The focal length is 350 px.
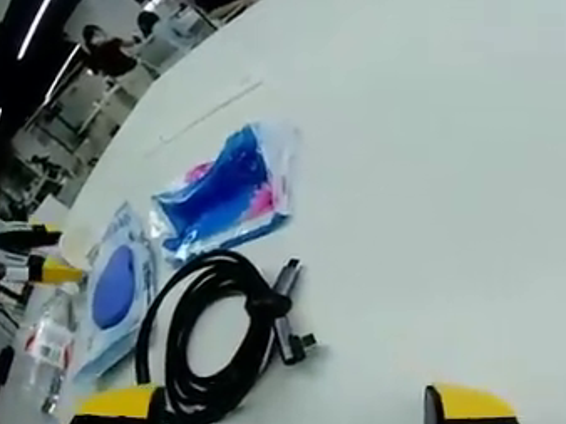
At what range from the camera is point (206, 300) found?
9.25 inches

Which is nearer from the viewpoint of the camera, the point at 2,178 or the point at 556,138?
the point at 556,138

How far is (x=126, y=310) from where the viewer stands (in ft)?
0.980

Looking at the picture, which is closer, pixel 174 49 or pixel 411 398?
pixel 411 398

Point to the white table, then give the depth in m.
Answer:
(538, 124), 0.148 m

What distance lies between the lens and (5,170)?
13.789ft

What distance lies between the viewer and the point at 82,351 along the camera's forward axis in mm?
332

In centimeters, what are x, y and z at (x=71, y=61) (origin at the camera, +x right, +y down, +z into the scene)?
(-327.7, -239.1, 442.4)

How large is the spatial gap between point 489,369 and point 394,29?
309 mm

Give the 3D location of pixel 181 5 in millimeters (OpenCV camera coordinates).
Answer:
(-1034, -2126, 3083)

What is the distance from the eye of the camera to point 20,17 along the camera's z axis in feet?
10.564

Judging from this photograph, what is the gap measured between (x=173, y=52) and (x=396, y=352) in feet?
10.836

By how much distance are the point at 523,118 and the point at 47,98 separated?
590.0cm

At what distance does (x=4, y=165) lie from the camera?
13.724ft

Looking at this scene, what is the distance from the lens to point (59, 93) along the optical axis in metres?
4.448

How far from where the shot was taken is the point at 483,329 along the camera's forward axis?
11.7 centimetres

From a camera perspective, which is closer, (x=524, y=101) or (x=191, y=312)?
(x=524, y=101)

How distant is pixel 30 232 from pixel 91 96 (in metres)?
5.311
